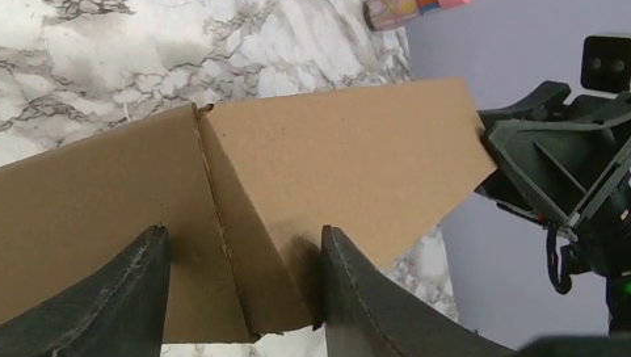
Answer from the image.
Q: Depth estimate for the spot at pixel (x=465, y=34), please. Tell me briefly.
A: The range from the camera to the spot at pixel (x=465, y=34) is 843 mm.
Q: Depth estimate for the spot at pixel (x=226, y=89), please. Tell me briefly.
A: The range from the camera to the spot at pixel (x=226, y=89) is 449 mm.
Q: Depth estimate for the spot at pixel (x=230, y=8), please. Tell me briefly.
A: The range from the camera to the spot at pixel (x=230, y=8) is 472 mm.
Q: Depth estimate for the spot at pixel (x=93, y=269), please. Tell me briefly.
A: The range from the camera to the spot at pixel (x=93, y=269) is 159 mm.
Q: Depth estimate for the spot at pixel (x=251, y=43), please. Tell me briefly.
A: The range from the camera to the spot at pixel (x=251, y=43) is 490 mm.
